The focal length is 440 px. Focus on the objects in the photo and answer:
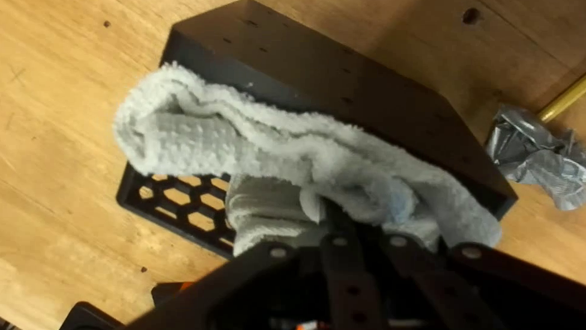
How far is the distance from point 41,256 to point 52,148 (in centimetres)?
11.0

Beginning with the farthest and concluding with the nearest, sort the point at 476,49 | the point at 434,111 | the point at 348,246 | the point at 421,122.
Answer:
the point at 476,49 > the point at 434,111 > the point at 421,122 > the point at 348,246

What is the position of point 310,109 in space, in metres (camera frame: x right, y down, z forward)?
(0.006, -0.019, 0.152)

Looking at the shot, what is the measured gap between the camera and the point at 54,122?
0.316 meters

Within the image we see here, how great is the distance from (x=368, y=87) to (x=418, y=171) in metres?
0.070

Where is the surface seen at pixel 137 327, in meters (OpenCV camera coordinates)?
(-0.032, 0.034, 0.090)

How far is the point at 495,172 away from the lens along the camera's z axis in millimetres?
176

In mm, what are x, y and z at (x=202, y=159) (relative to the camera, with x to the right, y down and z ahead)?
(-28, -2, 135)

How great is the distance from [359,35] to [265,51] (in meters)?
0.113

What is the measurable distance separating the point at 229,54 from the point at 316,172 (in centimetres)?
5.0

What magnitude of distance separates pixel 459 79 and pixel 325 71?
0.119m

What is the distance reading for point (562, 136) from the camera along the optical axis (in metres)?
0.263

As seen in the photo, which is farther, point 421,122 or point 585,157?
point 585,157

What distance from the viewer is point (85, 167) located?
1.081 ft

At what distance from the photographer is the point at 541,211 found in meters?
0.303

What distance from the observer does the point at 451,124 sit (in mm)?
215

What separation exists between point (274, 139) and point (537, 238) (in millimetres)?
245

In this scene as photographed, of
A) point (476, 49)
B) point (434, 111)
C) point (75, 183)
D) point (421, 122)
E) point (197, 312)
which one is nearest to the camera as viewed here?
point (197, 312)

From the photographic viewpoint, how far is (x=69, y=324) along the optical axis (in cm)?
39.0

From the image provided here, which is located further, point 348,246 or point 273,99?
point 273,99

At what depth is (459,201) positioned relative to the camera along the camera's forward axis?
0.474 ft

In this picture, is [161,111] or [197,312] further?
[161,111]

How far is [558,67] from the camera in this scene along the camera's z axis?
265 millimetres
